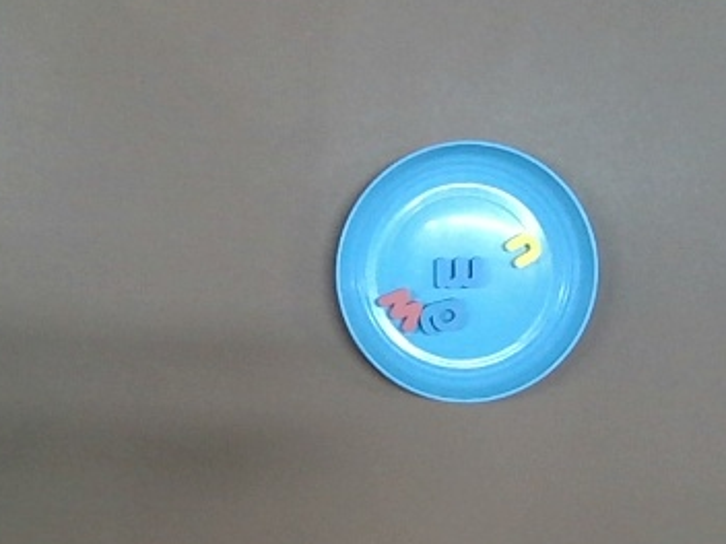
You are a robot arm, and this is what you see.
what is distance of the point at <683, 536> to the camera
628 mm

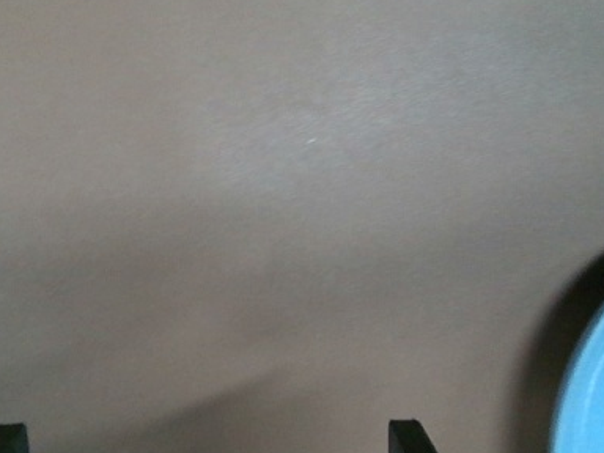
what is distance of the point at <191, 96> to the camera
227 mm

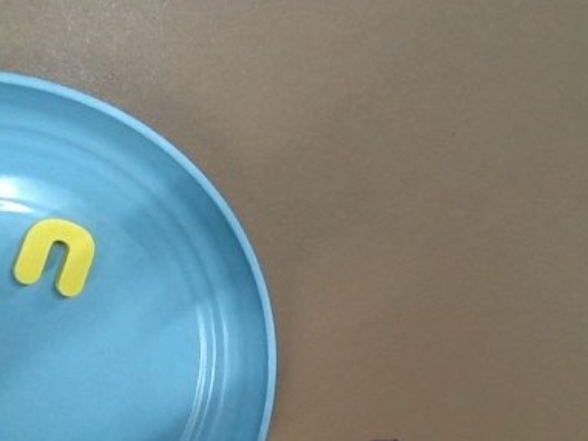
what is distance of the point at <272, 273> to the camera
236 mm

